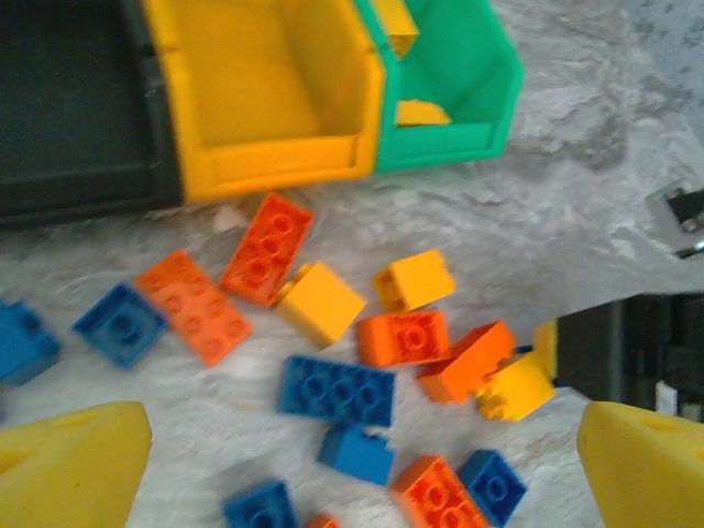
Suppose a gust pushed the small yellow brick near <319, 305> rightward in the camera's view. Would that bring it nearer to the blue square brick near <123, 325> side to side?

No

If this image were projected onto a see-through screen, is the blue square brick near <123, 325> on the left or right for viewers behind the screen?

Right

